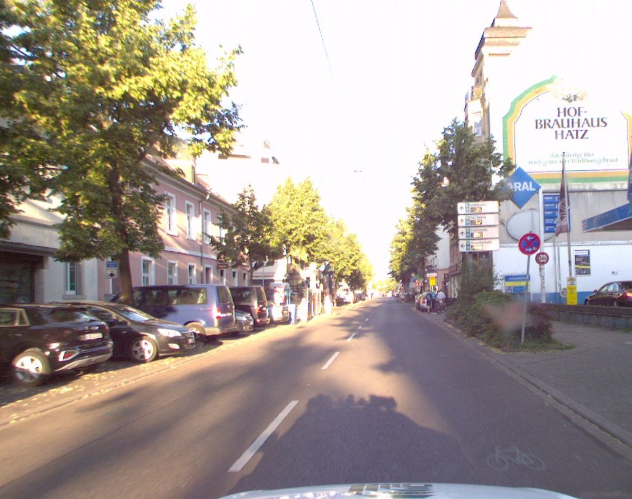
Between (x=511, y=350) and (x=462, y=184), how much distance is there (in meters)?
15.3

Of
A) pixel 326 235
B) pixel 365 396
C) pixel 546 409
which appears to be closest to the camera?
pixel 546 409

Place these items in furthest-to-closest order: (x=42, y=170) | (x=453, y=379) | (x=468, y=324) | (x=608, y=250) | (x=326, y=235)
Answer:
(x=326, y=235)
(x=608, y=250)
(x=468, y=324)
(x=42, y=170)
(x=453, y=379)

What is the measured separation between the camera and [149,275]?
28109 millimetres

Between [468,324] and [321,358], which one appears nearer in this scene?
[321,358]

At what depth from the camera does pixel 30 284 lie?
19216 millimetres

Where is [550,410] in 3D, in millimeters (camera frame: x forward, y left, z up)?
(6020, -2987, -2002)

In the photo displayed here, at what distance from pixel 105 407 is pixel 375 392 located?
396cm

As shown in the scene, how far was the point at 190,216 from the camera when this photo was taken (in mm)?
34633

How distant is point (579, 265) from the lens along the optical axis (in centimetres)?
3314

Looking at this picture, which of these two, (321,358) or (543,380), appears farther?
(321,358)

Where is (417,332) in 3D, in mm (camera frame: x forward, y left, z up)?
(18792, -3923, -3091)

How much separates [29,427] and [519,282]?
104ft

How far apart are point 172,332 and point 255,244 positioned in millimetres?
15448

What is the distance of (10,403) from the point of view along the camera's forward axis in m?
8.35

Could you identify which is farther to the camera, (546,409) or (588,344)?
(588,344)

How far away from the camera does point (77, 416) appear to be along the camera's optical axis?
7.30m

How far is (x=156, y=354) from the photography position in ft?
43.0

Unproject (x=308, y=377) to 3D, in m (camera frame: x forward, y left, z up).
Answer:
(9.16, 0.07, -2.28)

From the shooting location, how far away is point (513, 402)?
6547 mm

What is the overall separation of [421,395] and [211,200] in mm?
31819

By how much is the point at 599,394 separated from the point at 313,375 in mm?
4835

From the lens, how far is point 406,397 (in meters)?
7.12
